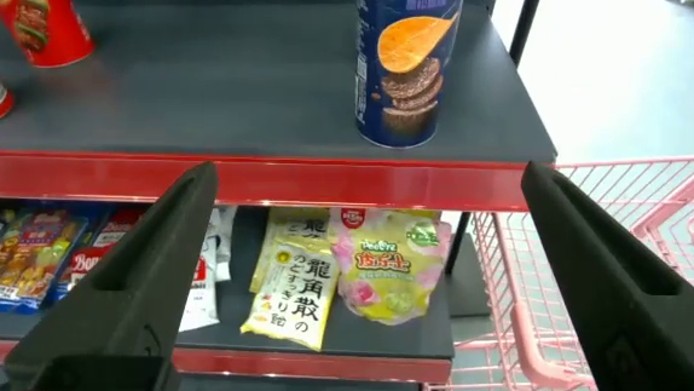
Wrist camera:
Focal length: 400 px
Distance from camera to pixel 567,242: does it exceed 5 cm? yes
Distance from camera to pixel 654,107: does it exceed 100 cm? yes
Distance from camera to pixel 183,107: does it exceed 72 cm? no
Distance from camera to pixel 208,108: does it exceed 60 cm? no
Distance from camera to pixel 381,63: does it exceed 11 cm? yes
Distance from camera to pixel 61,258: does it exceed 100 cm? no
